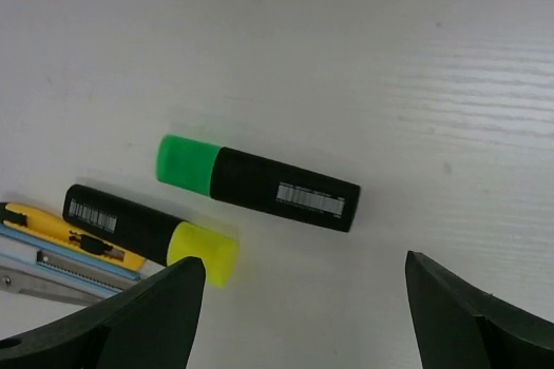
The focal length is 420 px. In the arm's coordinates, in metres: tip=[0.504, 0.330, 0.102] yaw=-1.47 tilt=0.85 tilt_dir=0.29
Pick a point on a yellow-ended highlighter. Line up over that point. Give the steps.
Yellow-ended highlighter: at (149, 232)
Where the gripper would land: (337, 241)
Error right in the picture ≈ -0.098 m
Error up in the picture ≈ 0.005 m
Picture right, in the arm's axes = (cos(yaw), sin(yaw)) = (cos(-1.47), sin(-1.47)) = (0.101, -0.995)
Picture up, in the arm's axes = (-sin(yaw), cos(yaw)) = (0.995, 0.101)
Move = error right · picture right + error up · picture up = -0.098 · (0.101, -0.995) + 0.005 · (0.995, 0.101) = (-0.005, 0.098) m
Goal = tip + move = (0.504, 0.330) + (-0.005, 0.098) = (0.499, 0.428) m
Length of the move = √((-0.005)² + 0.098²) = 0.098 m
Lined up before the move (within 0.02 m)? 0.098 ≥ 0.02, so no
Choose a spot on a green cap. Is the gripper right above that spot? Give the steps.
Green cap: at (186, 161)
Where the gripper would land: (337, 241)
Error right in the picture ≈ -0.074 m
Error up in the picture ≈ 0.042 m
Picture right, in the arm's axes = (cos(yaw), sin(yaw)) = (cos(-1.47), sin(-1.47)) = (0.101, -0.995)
Picture up, in the arm's axes = (-sin(yaw), cos(yaw)) = (0.995, 0.101)
Move = error right · picture right + error up · picture up = -0.074 · (0.101, -0.995) + 0.042 · (0.995, 0.101) = (0.034, 0.078) m
Goal = tip + move = (0.504, 0.330) + (0.034, 0.078) = (0.538, 0.408) m
Length of the move = √(0.034² + 0.078²) = 0.085 m
Lined up (within 0.02 m)? 0.085 ≥ 0.02, so no
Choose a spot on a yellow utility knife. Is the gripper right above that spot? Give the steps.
Yellow utility knife: at (34, 221)
Where the gripper would land: (337, 241)
Error right in the picture ≈ -0.182 m
Error up in the picture ≈ 0.009 m
Picture right, in the arm's axes = (cos(yaw), sin(yaw)) = (cos(-1.47), sin(-1.47)) = (0.101, -0.995)
Picture up, in the arm's axes = (-sin(yaw), cos(yaw)) = (0.995, 0.101)
Move = error right · picture right + error up · picture up = -0.182 · (0.101, -0.995) + 0.009 · (0.995, 0.101) = (-0.009, 0.182) m
Goal = tip + move = (0.504, 0.330) + (-0.009, 0.182) = (0.495, 0.512) m
Length of the move = √((-0.009)² + 0.182²) = 0.182 m
Lined up (within 0.02 m)? 0.182 ≥ 0.02, so no
